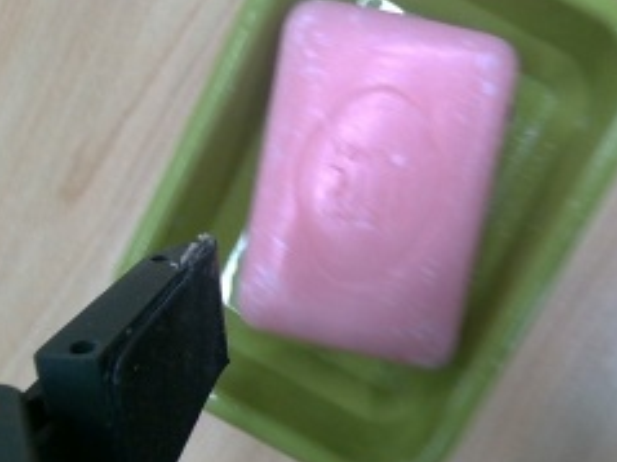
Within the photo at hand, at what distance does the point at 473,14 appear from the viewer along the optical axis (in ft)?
0.454

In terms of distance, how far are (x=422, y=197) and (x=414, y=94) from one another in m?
0.021

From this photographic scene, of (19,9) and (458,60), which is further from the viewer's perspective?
(19,9)

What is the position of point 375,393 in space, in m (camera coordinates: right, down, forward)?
(0.019, 0.045, 0.153)

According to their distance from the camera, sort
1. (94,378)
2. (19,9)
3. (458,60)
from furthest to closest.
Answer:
(19,9) → (458,60) → (94,378)

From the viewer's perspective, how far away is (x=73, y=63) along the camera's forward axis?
7.09 inches

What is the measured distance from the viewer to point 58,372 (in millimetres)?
67

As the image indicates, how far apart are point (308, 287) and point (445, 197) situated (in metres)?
0.035

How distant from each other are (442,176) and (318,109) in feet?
0.097

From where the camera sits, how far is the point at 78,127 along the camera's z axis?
18.1 cm

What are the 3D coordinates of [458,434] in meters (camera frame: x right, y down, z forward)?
(0.035, 0.048, 0.127)

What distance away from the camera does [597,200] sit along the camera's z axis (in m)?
0.119

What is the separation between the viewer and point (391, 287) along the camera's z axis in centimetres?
12.0

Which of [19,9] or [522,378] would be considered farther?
[19,9]

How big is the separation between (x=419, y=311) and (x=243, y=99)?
0.066m

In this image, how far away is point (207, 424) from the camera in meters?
0.177

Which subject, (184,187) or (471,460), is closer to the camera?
(184,187)

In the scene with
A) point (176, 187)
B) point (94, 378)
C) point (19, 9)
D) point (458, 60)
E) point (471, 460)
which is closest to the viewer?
point (94, 378)

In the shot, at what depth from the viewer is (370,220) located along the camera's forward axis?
0.119 metres

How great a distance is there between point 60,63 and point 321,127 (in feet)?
0.331

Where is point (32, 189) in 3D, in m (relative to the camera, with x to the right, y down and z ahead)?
(-0.083, -0.012, 0.186)

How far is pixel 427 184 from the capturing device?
0.117 meters

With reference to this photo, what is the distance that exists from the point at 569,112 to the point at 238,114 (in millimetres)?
86
